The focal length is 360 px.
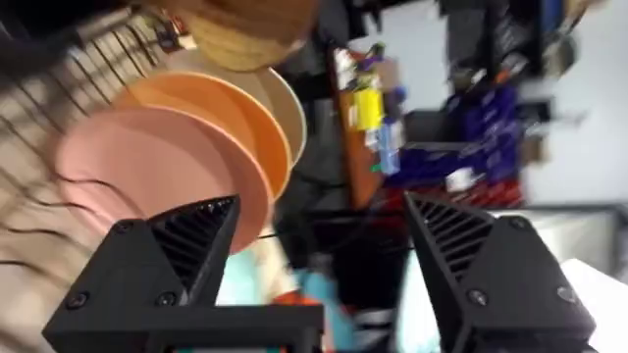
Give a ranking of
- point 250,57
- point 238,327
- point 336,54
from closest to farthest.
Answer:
point 238,327 < point 250,57 < point 336,54

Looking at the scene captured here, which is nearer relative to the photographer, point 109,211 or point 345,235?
point 109,211

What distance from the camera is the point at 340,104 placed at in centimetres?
141.5

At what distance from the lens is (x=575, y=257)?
2116 millimetres

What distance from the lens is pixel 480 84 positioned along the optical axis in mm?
3374

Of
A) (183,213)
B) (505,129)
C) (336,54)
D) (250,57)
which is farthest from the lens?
(505,129)

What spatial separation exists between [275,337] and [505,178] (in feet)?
12.733

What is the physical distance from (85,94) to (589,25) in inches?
160.50

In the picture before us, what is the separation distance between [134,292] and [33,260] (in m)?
0.243

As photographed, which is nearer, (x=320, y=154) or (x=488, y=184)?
(x=320, y=154)

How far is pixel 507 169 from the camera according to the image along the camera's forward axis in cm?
349.3

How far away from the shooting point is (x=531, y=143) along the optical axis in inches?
135.54

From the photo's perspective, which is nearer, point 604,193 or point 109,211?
point 109,211

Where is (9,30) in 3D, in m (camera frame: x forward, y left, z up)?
(0.171, 0.147, 0.067)

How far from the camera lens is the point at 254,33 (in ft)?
0.628

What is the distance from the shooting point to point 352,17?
8.742ft

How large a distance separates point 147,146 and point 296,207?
231.3 centimetres

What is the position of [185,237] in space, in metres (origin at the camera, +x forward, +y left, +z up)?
(0.157, 0.058, -0.029)

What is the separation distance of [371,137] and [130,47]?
1458mm

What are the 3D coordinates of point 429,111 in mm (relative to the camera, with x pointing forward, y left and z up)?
(2867, -886, 482)

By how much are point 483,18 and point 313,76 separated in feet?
8.283

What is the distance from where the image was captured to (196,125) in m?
0.286

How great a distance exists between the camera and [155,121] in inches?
11.37
